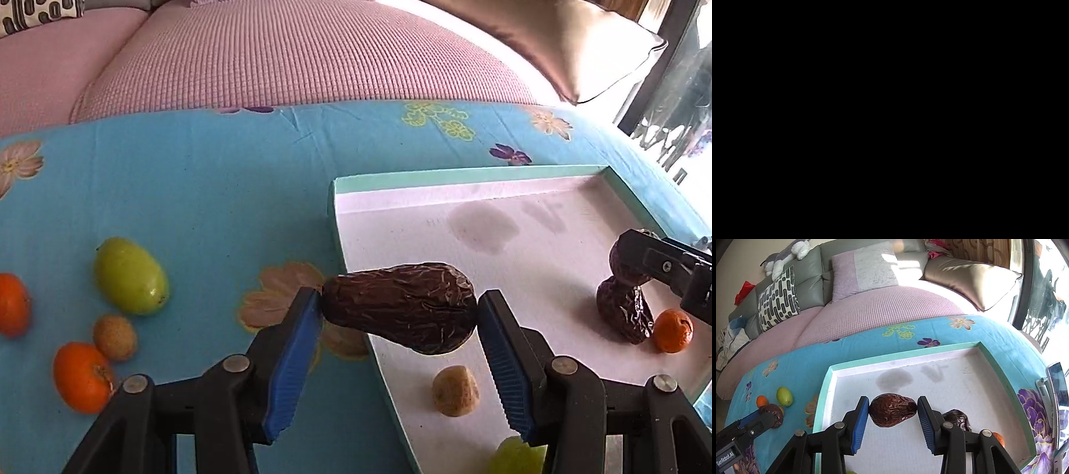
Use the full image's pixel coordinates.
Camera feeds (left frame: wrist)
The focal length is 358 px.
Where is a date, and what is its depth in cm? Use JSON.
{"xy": [400, 306], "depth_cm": 11.4}
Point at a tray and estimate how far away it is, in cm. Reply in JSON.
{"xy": [507, 178], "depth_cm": 28.5}
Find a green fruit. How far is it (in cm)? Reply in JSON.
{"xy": [129, 283], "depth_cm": 14.3}
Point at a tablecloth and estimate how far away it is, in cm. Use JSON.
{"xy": [186, 193], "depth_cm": 22.4}
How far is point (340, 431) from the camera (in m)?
0.145
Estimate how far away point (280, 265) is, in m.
0.208
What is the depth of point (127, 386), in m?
0.060
